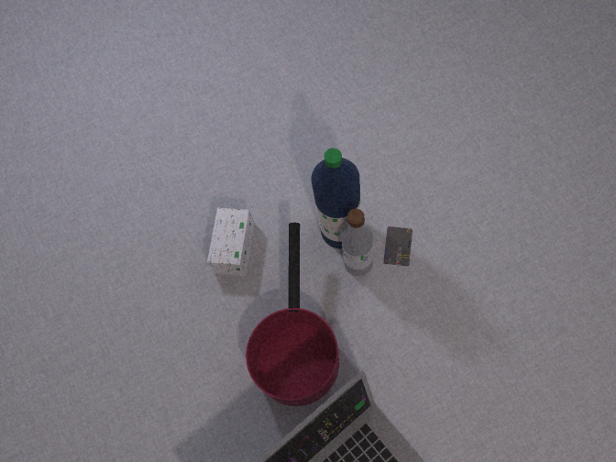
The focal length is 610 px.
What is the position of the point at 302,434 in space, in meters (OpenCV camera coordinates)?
(-0.008, 0.325, 0.970)

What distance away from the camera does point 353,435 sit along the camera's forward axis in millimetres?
1123

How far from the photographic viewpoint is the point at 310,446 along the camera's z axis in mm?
1048

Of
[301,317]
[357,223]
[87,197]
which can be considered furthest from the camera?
[87,197]

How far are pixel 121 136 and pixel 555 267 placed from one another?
1.022 m

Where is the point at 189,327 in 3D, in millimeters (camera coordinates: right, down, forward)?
(-241, 197, 1252)

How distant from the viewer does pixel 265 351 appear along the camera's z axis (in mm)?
1212

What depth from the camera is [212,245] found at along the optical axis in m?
1.246

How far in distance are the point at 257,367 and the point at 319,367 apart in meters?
0.122

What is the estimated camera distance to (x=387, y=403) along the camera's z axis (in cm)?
115.3

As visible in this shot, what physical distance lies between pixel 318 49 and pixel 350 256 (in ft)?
2.001

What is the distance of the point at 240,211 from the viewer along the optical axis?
127.1cm

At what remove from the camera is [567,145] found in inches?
52.65

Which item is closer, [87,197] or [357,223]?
[357,223]

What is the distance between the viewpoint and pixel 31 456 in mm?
1180

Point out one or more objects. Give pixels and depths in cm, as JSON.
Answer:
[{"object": "pot", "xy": [293, 346], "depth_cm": 121.1}, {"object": "card", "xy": [398, 246], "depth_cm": 127.8}, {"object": "bottle", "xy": [357, 244], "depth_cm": 112.0}]

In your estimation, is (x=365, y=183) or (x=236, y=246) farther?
(x=365, y=183)

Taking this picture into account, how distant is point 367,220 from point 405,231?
87 mm
